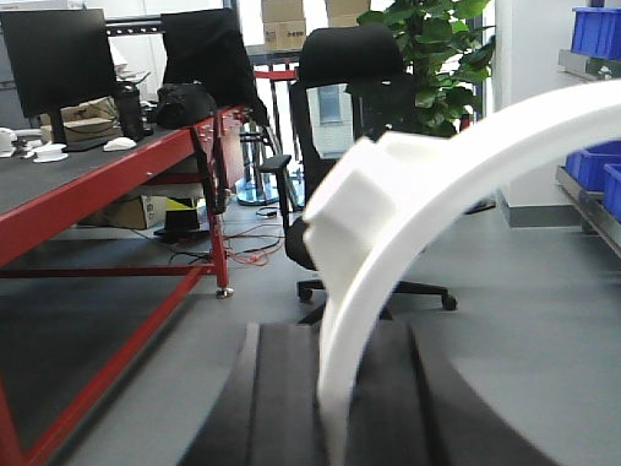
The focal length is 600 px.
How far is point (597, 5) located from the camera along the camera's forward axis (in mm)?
2484

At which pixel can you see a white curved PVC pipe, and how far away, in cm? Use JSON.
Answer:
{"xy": [431, 190], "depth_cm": 8.0}

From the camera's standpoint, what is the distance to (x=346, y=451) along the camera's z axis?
7.9 cm

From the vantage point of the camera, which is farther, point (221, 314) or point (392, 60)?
point (221, 314)

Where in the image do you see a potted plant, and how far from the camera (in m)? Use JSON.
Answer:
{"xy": [425, 1], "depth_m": 3.171}

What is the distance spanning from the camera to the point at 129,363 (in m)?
2.224

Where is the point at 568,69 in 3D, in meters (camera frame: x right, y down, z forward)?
(1.099, -0.697, 2.530)

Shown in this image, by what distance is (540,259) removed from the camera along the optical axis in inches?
103.44

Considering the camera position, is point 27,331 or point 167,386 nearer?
point 167,386

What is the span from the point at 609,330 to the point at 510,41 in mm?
1381

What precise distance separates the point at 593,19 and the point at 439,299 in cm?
117.3

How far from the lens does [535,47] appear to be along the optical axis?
2669mm

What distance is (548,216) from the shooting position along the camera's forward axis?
292.2 centimetres

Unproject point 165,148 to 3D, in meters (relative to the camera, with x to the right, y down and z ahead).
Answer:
(-0.507, -0.296, 2.143)

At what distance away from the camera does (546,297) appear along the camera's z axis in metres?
2.307

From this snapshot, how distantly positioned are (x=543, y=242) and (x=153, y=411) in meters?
1.845

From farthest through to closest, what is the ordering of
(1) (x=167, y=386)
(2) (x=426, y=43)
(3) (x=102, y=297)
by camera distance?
1. (2) (x=426, y=43)
2. (3) (x=102, y=297)
3. (1) (x=167, y=386)

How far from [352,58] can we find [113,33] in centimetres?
114.4

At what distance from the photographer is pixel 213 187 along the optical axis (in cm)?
242.7
